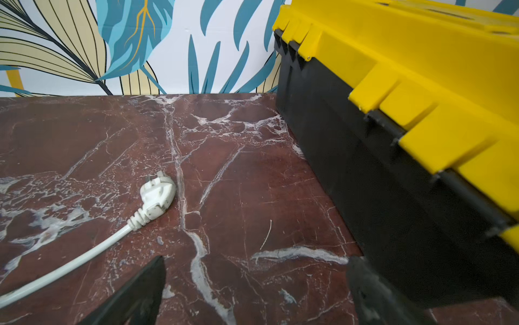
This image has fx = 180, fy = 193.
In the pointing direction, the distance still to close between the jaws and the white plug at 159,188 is 0.10 meters.
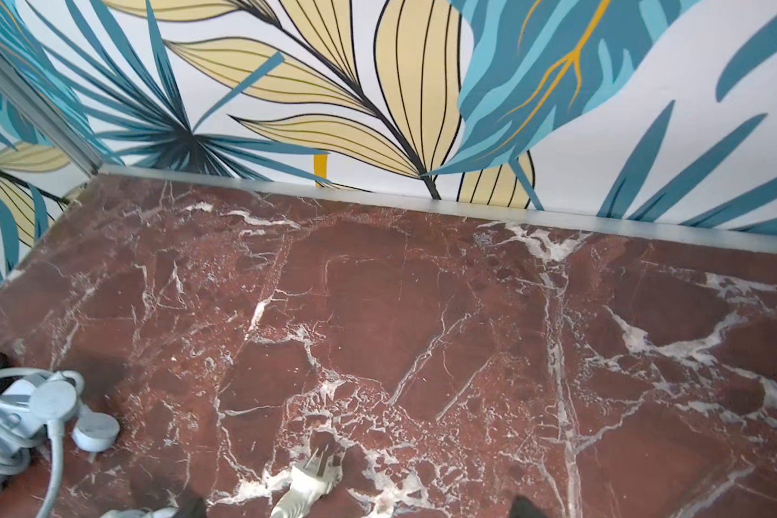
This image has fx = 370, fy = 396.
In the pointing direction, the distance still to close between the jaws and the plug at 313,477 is 0.14 meters.
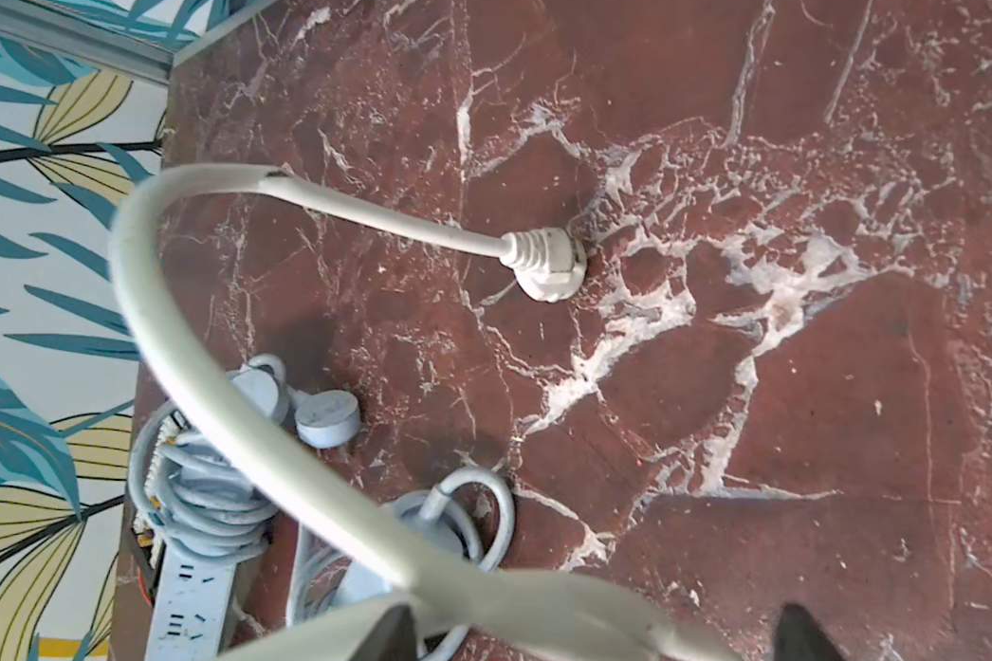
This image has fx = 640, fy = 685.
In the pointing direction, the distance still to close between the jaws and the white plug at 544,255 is 0.21 meters.
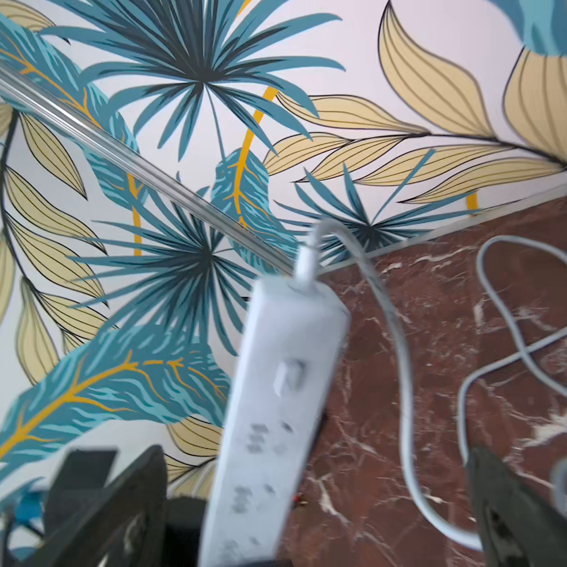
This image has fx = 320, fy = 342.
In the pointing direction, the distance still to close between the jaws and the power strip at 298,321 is 0.05 meters.
